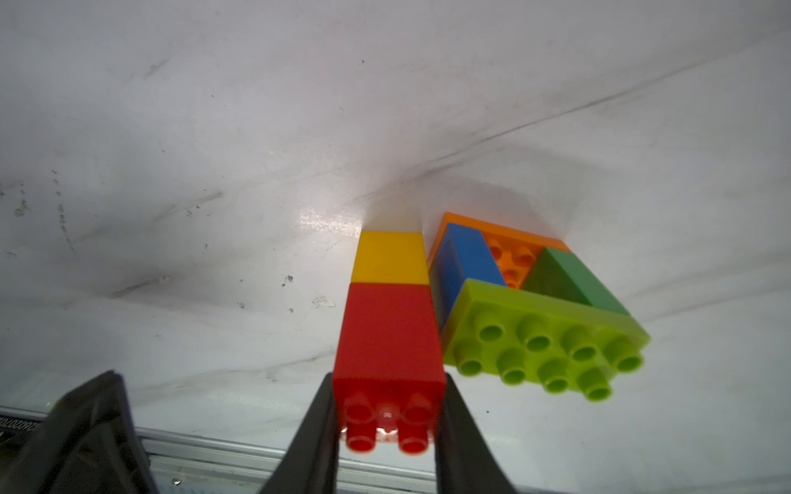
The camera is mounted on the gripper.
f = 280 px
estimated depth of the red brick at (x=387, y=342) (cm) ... 8.4
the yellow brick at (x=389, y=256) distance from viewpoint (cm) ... 12.3
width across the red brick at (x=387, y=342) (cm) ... 3.0
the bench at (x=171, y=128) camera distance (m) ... 0.122
